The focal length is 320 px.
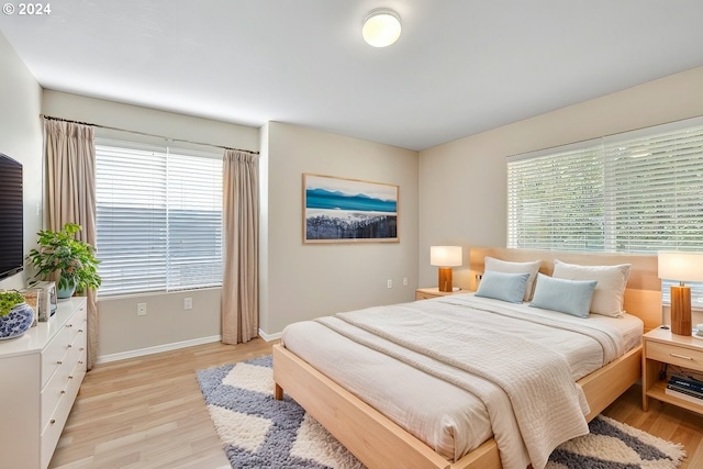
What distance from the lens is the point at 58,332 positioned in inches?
75.7

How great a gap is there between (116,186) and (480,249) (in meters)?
4.14

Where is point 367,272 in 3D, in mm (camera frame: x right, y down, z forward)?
(230, 554, 4582)

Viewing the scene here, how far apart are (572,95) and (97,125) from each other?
4571 mm

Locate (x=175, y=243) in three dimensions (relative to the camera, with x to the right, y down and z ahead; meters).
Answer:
(-1.98, 0.10, 3.57)

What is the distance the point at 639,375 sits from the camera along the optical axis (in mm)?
2457

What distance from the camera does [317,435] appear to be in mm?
2037

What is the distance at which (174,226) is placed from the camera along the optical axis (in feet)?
11.7

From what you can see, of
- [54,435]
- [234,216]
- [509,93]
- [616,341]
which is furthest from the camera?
[234,216]

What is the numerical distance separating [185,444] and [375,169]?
12.3 ft

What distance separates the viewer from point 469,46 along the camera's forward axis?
2230mm

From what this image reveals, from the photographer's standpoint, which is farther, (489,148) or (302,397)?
(489,148)

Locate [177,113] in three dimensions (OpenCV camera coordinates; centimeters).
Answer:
(-192, -133, 351)

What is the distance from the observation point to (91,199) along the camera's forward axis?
305cm

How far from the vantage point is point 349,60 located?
7.95 feet

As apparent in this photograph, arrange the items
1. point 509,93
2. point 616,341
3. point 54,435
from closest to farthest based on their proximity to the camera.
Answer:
point 54,435 < point 616,341 < point 509,93

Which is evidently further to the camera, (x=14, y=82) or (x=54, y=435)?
(x=14, y=82)

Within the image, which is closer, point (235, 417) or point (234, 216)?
point (235, 417)

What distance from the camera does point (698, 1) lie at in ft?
5.91

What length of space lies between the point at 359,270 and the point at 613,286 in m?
2.78

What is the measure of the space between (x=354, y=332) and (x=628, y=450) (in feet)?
5.78

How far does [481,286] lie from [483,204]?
1171mm

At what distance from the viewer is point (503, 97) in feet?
10.0
